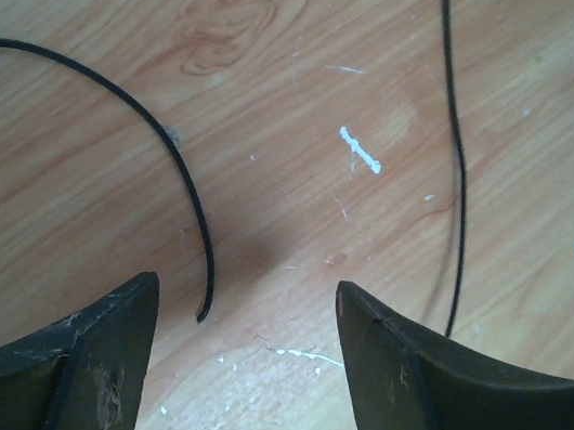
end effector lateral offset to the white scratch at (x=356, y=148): 4.6 centimetres right
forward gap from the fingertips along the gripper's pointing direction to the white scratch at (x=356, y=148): 6.2 centimetres
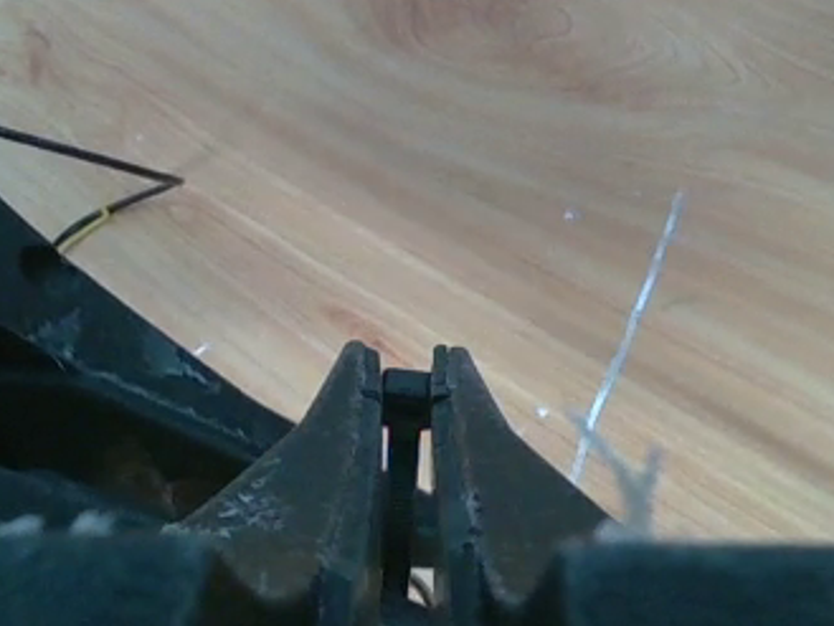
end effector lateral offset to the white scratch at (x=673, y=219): 7.3 centimetres right
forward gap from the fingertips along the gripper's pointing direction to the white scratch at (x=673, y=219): 8.8 centimetres
